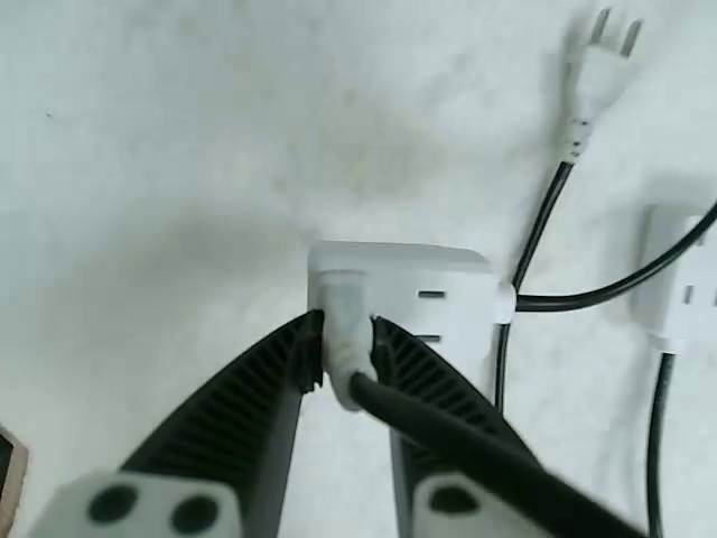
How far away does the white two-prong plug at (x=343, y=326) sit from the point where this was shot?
I'd estimate 12.3 cm.

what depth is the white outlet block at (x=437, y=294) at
I'd say 14.1 cm.

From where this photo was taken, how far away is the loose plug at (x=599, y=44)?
Looks like 19.6 cm.

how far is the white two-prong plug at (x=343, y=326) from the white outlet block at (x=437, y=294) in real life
3.2 cm or so.

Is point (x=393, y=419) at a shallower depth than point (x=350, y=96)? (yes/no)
yes

